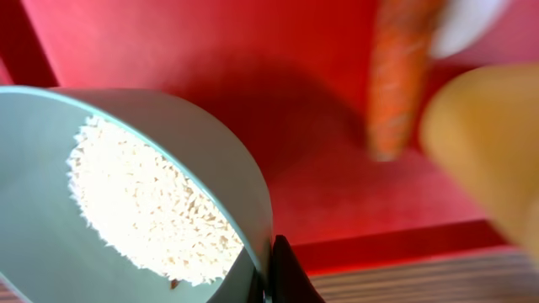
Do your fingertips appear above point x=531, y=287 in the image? Yes
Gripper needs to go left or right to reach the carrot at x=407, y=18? Right
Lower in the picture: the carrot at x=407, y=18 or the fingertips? The fingertips
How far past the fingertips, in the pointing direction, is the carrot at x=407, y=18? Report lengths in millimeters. 50 millimeters
